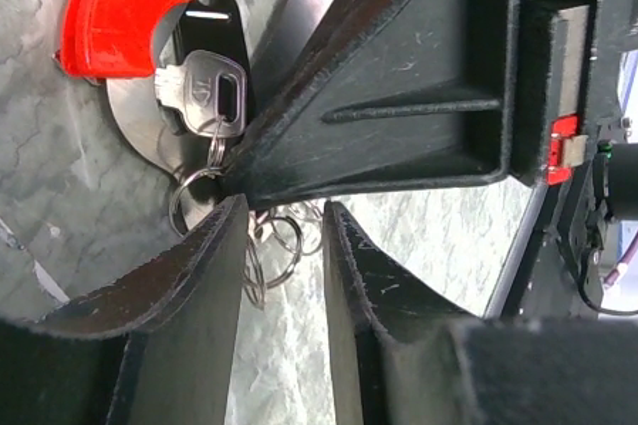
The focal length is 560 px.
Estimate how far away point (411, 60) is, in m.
0.153
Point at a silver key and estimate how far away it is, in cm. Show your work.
Position in the image: (191, 85)
Endpoints: (156, 92), (245, 95)
Apparent size = √((245 - 156)² + (95 - 92)²) = 89 px
Physical size ≈ 2.6 cm
Depth = focal length · physical size / apparent size = 560 · 2.6 / 89 = 16.4 cm
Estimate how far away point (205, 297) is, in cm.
9.3
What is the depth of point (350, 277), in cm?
9.2
